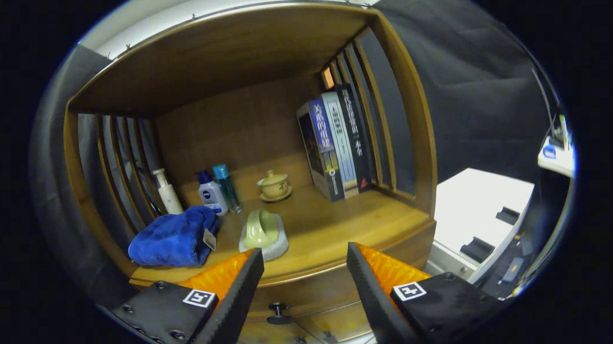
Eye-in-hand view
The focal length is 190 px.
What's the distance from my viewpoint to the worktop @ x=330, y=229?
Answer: 11 inches
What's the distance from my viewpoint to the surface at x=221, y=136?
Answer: 19 inches
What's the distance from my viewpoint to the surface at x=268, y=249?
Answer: 9 inches
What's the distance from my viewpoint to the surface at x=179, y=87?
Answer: 12 inches
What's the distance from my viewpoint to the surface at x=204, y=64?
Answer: 10 inches
